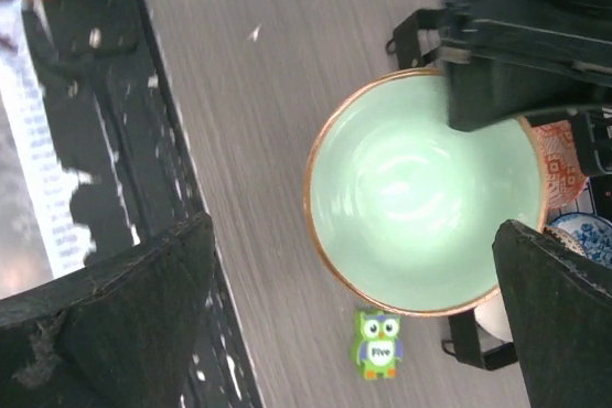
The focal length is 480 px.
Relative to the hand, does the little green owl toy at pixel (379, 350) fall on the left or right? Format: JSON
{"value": "right"}
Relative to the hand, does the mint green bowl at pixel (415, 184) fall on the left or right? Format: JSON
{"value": "right"}
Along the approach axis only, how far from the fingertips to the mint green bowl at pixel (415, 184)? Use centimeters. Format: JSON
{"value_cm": 8.1}
